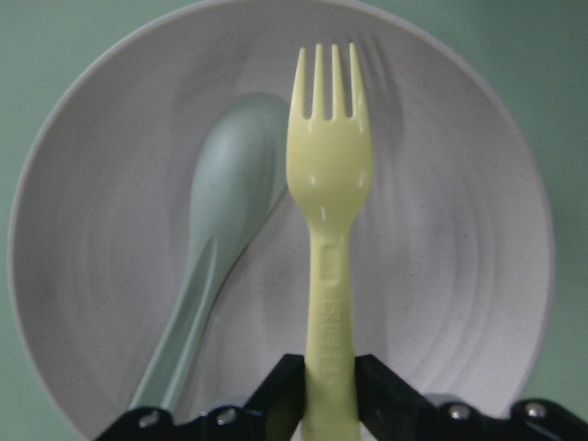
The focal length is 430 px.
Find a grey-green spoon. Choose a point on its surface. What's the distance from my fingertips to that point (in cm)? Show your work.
Where the fingertips would meet: at (327, 375), depth ≈ 16.0 cm
Grey-green spoon: at (233, 184), depth ≈ 16.0 cm
Forward = object depth - fingertip depth = 16.0 - 16.0 = 0.0 cm
Right of the fingertips ≈ -3.5 cm
Down from the fingertips ≈ -7.2 cm
Total distance = sqrt(forward^2 + right^2 + down^2) = sqrt(0.0^2 + (-3.5)^2 + (-7.2)^2) = 8.0 cm
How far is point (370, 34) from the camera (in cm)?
15.5
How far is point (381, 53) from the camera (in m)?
0.159
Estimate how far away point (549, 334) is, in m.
0.181
